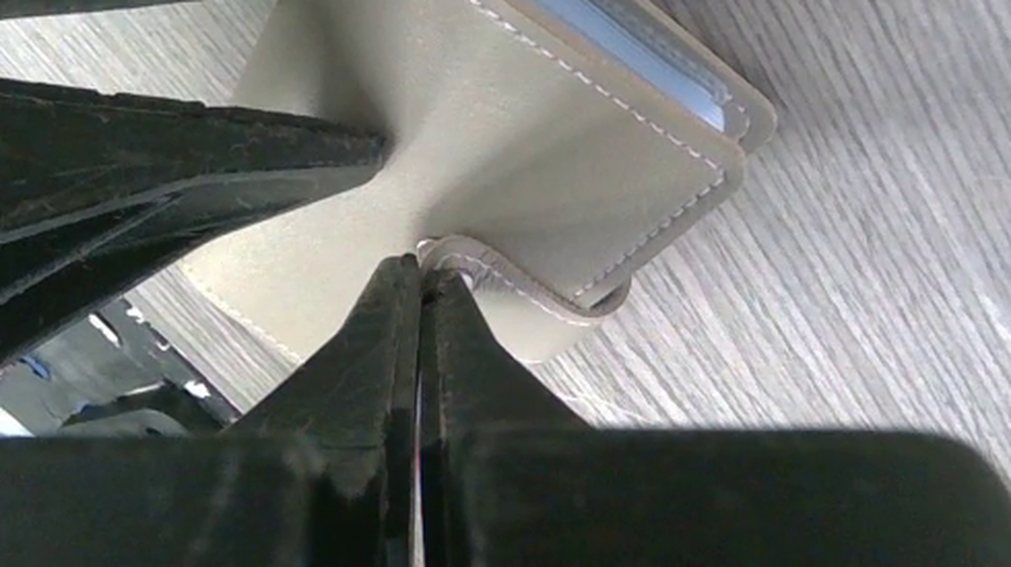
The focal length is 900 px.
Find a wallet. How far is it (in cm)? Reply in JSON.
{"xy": [459, 38], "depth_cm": 12.5}
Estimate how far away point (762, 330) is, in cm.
17.6
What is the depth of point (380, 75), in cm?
13.7
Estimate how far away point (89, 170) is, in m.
0.096
